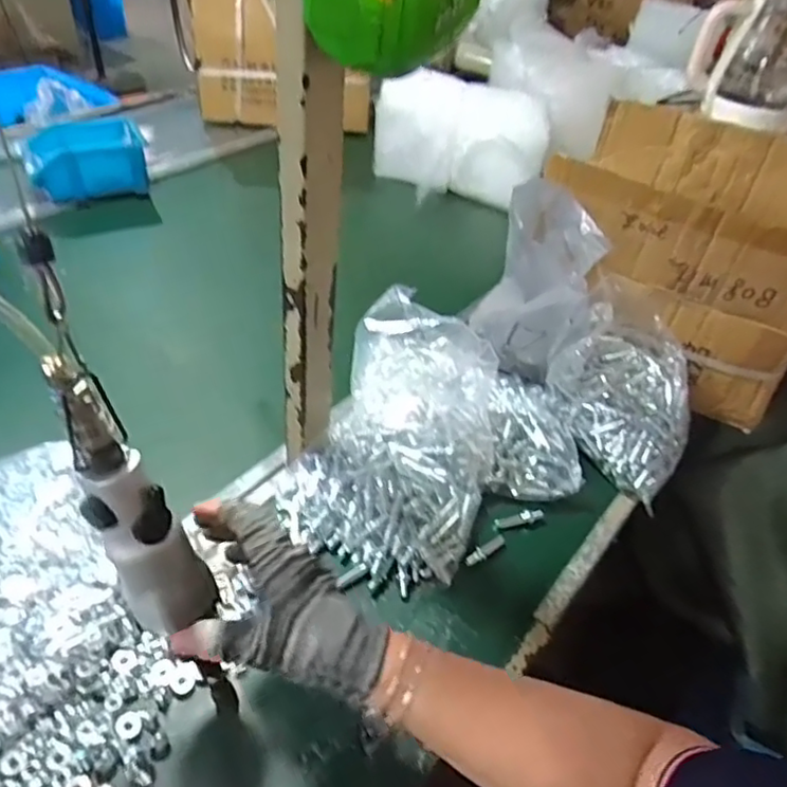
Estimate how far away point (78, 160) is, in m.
1.010
